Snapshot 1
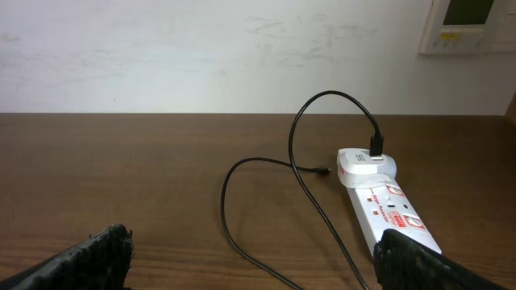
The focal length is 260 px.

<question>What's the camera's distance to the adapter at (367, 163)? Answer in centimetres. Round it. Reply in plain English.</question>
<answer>Around 33 cm.</answer>
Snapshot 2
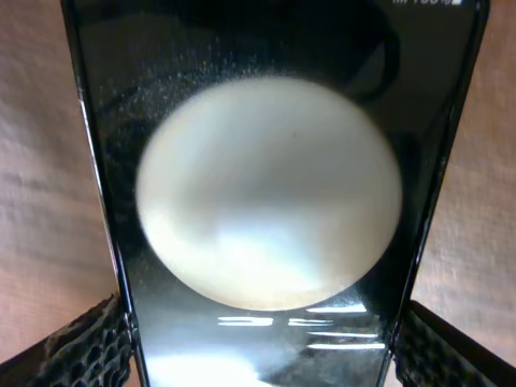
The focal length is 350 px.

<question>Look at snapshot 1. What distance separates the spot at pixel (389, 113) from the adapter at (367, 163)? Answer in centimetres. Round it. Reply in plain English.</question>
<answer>34 cm</answer>
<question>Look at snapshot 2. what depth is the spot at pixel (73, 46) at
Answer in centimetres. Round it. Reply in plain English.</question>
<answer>The spot at pixel (73, 46) sits about 7 cm away.</answer>
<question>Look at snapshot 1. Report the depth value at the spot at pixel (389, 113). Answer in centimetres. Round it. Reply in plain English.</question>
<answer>Its depth is about 61 cm.</answer>
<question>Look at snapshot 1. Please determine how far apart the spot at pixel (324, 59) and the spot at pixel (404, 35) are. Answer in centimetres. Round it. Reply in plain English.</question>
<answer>About 16 cm, straight-line.</answer>
